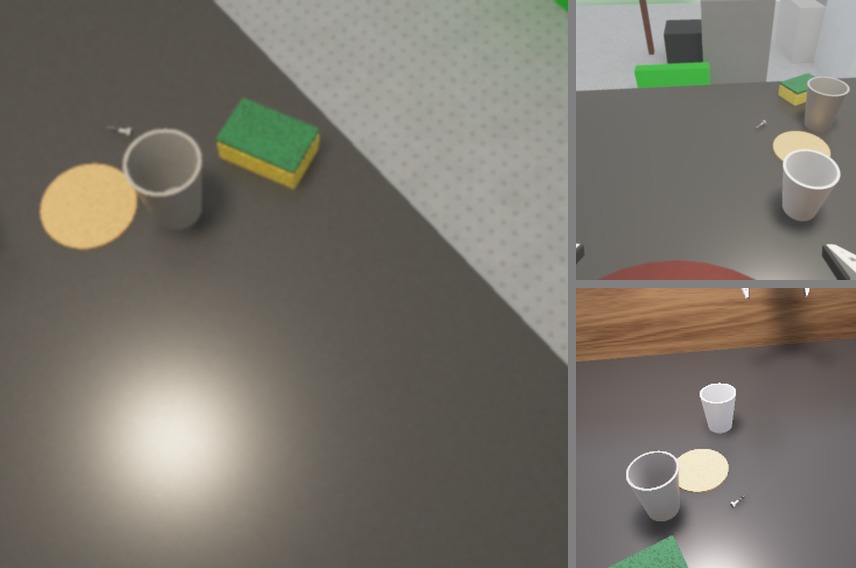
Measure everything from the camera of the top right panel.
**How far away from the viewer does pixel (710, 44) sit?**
1847 mm.

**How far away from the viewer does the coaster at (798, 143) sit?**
474 mm.

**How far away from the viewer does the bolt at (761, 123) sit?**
516 mm.

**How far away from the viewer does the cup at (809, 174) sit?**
364 mm.

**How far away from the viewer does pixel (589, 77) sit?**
2315 mm.

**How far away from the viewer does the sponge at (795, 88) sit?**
566 mm.

